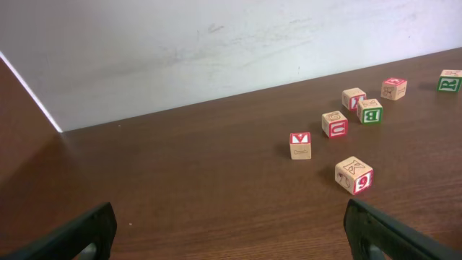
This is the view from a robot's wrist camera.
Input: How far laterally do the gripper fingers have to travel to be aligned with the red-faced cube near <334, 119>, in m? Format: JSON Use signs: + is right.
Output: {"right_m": 0.167}
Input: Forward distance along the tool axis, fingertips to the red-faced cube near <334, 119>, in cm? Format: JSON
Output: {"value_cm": 27.8}
